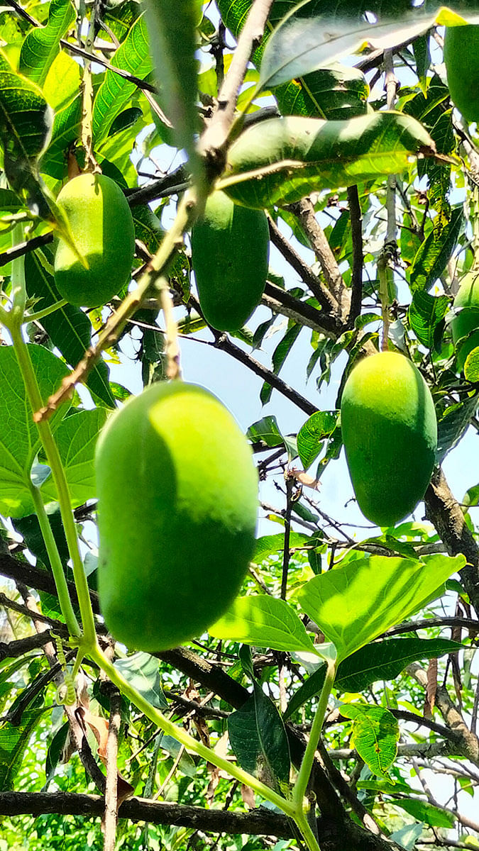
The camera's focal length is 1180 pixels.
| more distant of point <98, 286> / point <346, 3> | Point <98, 286>. |
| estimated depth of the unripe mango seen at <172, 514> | 0.44 meters. |
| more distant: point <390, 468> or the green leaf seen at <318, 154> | Point <390, 468>. |
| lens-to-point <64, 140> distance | 0.71 meters. |
